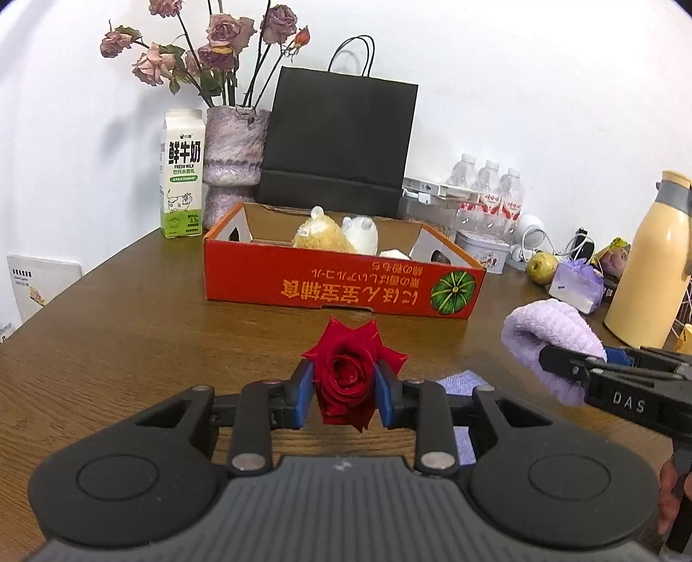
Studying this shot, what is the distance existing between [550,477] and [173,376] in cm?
25.3

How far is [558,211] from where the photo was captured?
70.2 cm

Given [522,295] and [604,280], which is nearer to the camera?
[522,295]

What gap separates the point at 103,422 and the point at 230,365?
0.386ft

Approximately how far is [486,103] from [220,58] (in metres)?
0.562

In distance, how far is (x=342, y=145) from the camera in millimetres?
532

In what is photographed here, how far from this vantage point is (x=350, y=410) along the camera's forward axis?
0.146 m

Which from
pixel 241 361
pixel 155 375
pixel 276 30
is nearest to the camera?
pixel 155 375

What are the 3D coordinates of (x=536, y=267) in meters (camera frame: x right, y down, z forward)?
(0.398, -0.044, 0.585)

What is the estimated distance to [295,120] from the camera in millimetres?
512

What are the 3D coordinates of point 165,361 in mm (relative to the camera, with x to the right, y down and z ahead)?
(-151, 61, 238)

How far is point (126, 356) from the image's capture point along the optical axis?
0.752 feet

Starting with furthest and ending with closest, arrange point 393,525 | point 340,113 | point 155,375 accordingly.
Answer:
1. point 340,113
2. point 155,375
3. point 393,525

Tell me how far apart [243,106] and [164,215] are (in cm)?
23.7

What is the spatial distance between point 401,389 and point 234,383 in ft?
0.552

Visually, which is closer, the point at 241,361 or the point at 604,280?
the point at 241,361

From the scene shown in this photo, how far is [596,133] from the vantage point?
60.7cm

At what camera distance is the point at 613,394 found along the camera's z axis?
123 mm

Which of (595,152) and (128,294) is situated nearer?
(128,294)

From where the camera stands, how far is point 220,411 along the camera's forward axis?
0.090m

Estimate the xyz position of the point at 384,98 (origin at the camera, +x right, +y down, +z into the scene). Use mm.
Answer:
(70, -335, 496)

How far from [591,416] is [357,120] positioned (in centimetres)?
55.5

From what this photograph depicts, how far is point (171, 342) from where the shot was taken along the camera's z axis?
263mm
